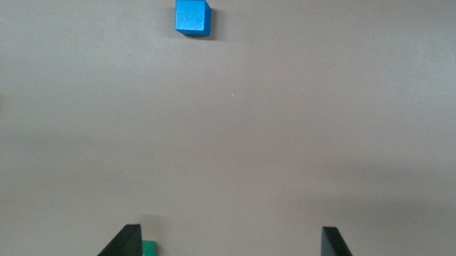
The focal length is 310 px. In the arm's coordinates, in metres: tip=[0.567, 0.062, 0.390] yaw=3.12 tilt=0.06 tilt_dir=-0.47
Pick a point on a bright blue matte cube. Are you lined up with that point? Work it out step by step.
Bright blue matte cube: at (192, 20)
Where the gripper would land: (258, 135)
Gap right in the picture ≈ -0.102 m
Gap up in the picture ≈ 0.194 m
Picture right, in the arm's axes = (cos(yaw), sin(yaw)) = (cos(3.12), sin(3.12)) = (-1.000, 0.022)
Picture up, in the arm's axes = (-sin(yaw), cos(yaw)) = (-0.022, -1.000)
Move = gap right × picture right + gap up × picture up = -0.102 × (-1.000, 0.022) + 0.194 × (-0.022, -1.000) = (0.098, -0.196) m
New position = tip + move = (0.567, 0.062) + (0.098, -0.196) = (0.665, -0.134) m
Length of the move = √(0.098² + (-0.196)²) = 0.219 m
Lined up (within 0.02 m)? 0.219 ≥ 0.02, so no
